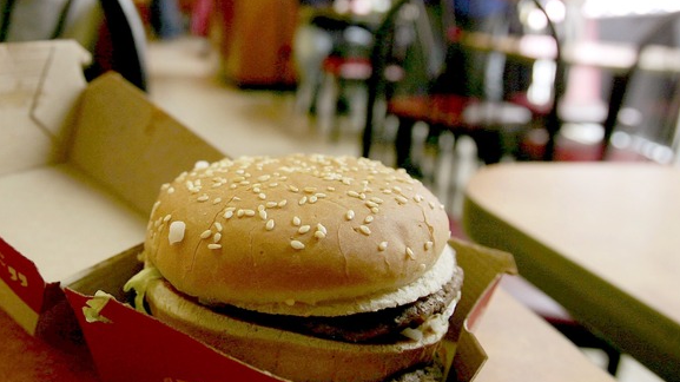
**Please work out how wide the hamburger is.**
9.4 cm

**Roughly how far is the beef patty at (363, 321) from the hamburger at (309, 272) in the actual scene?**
2.5 cm

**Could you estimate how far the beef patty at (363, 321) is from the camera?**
23.1 cm

